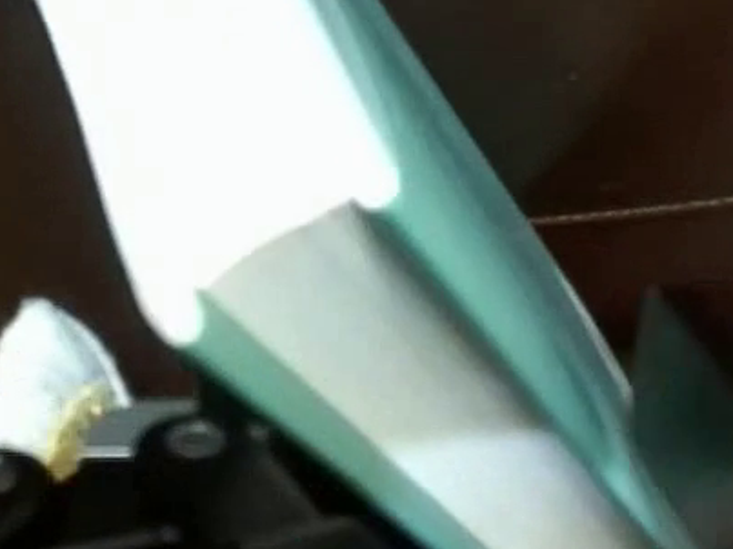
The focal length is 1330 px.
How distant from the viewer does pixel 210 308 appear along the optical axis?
0.443 ft

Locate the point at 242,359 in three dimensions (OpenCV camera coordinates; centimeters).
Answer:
(-1.3, 0.9, 13.7)

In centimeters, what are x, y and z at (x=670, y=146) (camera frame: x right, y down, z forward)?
(7.8, -3.4, 36.1)

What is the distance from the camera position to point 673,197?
38.2 centimetres

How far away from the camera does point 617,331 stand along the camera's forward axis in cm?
45.0

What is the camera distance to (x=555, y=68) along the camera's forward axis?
33.4 centimetres

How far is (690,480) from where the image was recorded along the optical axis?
0.155 metres

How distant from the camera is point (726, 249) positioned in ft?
1.329

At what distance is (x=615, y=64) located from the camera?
33.1 cm

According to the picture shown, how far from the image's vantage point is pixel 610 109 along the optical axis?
34.8cm

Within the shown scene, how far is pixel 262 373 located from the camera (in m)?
0.134
